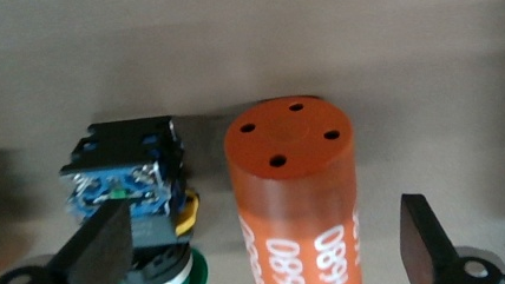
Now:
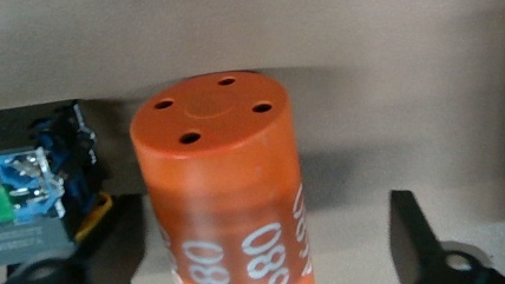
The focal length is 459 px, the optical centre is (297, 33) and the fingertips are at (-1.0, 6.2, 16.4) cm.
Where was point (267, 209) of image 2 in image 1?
[335, 216]
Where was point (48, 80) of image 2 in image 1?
[145, 100]
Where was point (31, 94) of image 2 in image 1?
[131, 111]
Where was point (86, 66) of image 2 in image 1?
[177, 90]
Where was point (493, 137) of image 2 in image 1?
out of view
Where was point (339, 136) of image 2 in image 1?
[385, 148]
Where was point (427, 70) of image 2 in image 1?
[462, 96]
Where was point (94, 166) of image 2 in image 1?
[182, 169]
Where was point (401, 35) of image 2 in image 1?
[442, 68]
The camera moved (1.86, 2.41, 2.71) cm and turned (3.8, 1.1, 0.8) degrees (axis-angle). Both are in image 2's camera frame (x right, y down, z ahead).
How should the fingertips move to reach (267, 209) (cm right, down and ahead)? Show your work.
Same point in image 1: (335, 216)
Lens distortion: small
With the camera's turn undone = (335, 216) rotated by (-3.8, -1.1, -0.8) degrees = (330, 251)
Disparity in x = 330 - 267 = 63 px
Pixels from centre = 330 - 297 = 33 px
Depth = (focal length * move right - pixels from centre * move ahead) / disparity = (459 * 1.86 - 33 * 2.71) / 63 = (853.74 - 89.43) / 63 = 764.31 / 63 = 12.1 cm
Right of the camera = (x - centre x) * depth / focal length = (267 - 297) * 12.1 / 459 = -0.8 cm
Down from the camera = (y - centre y) * depth / focal length = (209 - 33) * 12.1 / 459 = 4.6 cm
Offset = (right, down, depth) - fingertips = (-0.8, 4.6, 12.1) - (-1.0, 6.2, 16.4) = (0.2, -1.6, -4.3) cm
Between the fingers? no
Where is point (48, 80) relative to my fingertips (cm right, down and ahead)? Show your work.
Same point in image 1: (145, 100)
Lens distortion: small
With the camera's turn undone = (145, 100) rotated by (-3.8, -1.1, -0.8) degrees = (134, 134)
Disparity in x = 134 - 48 = 86 px
Pixels from centre = 134 - 297 = -163 px
Depth = (focal length * move right - pixels from centre * move ahead) / disparity = (459 * 1.86 - (-163) * 2.71) / 86 = (853.74 - (-441.73)) / 86 = 1295.47 / 86 = 15.1 cm
Right of the camera = (x - centre x) * depth / focal length = (48 - 297) * 15.1 / 459 = -8.2 cm
Down from the camera = (y - centre y) * depth / focal length = (80 - 33) * 15.1 / 459 = 1.5 cm
Offset = (right, down, depth) - fingertips = (-8.2, 1.5, 15.1) - (-1.0, 6.2, 16.4) = (-7.2, -4.7, -1.3) cm
Between the fingers? no
